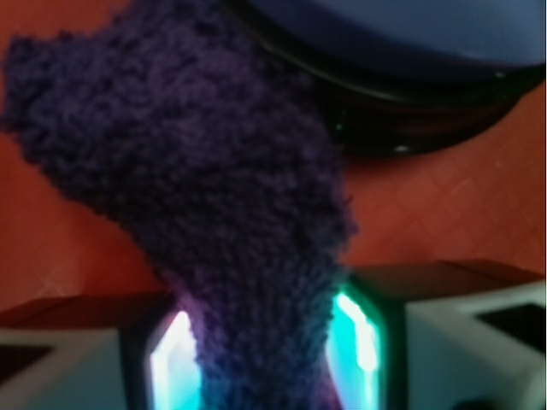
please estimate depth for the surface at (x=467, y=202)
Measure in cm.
7.6 cm
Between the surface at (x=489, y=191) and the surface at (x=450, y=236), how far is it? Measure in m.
0.017 m
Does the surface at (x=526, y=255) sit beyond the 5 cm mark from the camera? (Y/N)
Y
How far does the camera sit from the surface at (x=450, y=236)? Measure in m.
0.077 m
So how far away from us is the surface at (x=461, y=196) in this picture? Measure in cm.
7.6 cm
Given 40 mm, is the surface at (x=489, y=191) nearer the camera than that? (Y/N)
N
